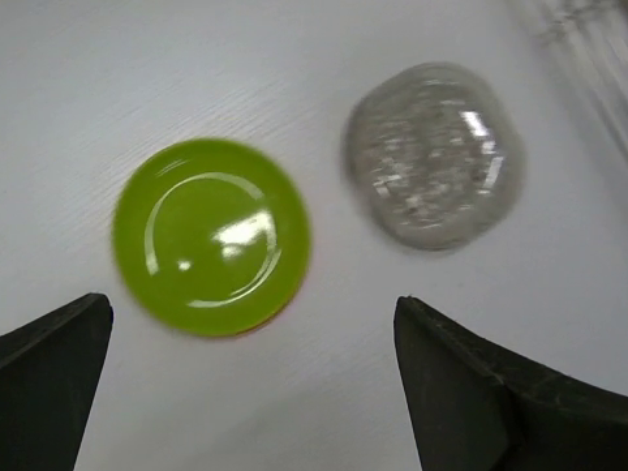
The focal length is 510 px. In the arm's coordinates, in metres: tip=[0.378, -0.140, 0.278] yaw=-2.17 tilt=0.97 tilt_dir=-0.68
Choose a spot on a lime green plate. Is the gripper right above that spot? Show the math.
Lime green plate: pixel (213, 239)
Going straight down, the gripper lands at: (222, 297)
Error right in the image ≈ -0.008 m
Error up in the image ≈ 0.045 m
Image right, in the arm's axes = (cos(yaw), sin(yaw)) = (cos(-2.17), sin(-2.17)) = (-0.564, -0.826)
Image up, in the arm's axes = (-sin(yaw), cos(yaw)) = (0.826, -0.564)
Move = error right · image right + error up · image up = -0.008 · (-0.564, -0.826) + 0.045 · (0.826, -0.564) = (0.042, -0.019) m
New position = tip + move = (0.378, -0.140) + (0.042, -0.019) = (0.420, -0.159) m
Length of the move = √(0.042² + (-0.019)²) = 0.046 m
Lined up (within 0.02 m)? 0.046 ≥ 0.02, so no
